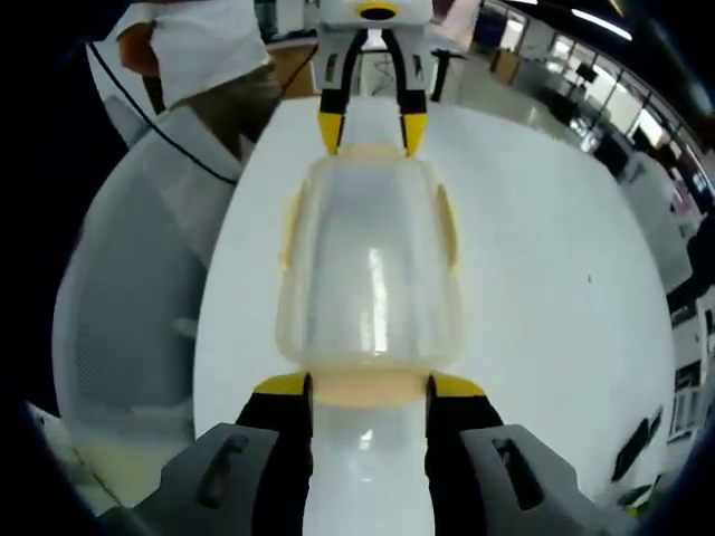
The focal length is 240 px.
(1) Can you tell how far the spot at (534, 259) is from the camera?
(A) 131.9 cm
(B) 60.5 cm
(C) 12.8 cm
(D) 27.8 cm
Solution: D
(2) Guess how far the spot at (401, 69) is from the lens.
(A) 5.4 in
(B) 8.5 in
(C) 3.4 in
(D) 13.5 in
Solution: A
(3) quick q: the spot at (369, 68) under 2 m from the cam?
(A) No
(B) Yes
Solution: B
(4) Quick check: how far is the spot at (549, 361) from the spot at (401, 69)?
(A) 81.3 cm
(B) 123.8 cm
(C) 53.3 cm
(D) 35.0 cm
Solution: D
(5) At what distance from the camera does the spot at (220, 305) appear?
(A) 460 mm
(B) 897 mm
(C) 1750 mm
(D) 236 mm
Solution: D
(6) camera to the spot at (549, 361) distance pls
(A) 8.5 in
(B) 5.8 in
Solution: A
